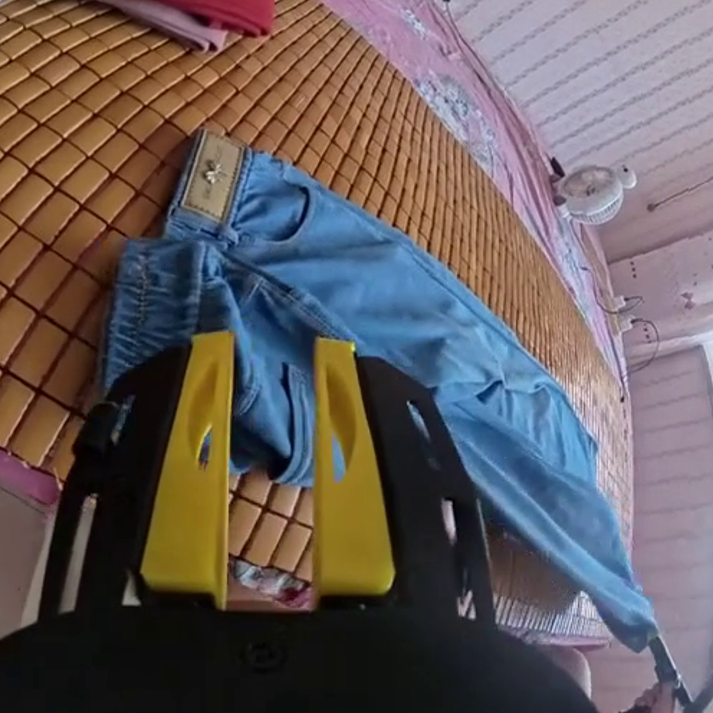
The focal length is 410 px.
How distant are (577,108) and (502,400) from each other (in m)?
2.22

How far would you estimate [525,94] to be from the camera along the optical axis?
1931 mm

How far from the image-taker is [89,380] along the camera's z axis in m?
0.23

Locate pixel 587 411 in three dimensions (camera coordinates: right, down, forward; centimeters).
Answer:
(67.3, 16.2, 109.2)

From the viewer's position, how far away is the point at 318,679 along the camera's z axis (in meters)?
0.05

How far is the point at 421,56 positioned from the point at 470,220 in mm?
641

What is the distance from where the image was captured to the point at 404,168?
24.89 inches

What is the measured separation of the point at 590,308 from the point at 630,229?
1514 millimetres

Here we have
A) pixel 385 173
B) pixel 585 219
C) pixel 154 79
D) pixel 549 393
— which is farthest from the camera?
pixel 585 219

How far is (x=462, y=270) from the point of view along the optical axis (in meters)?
0.68

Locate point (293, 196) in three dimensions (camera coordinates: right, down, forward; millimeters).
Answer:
(-59, -162, 386)

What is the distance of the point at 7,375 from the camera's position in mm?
195

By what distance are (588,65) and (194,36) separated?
2309mm

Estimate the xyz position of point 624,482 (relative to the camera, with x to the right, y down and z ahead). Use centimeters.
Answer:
(104.0, 47.7, 136.1)

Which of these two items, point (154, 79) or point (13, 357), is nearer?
point (13, 357)

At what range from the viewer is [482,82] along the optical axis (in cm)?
145.0

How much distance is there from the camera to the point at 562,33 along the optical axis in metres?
1.58

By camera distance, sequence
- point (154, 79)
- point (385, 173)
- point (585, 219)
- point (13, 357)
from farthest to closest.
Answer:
point (585, 219) → point (385, 173) → point (154, 79) → point (13, 357)

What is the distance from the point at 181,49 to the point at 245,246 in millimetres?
290

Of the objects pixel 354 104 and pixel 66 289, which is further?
pixel 354 104

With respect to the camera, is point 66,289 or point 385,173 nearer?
point 66,289

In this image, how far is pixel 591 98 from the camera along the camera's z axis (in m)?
1.83

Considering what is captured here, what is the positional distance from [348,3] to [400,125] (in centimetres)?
45.6
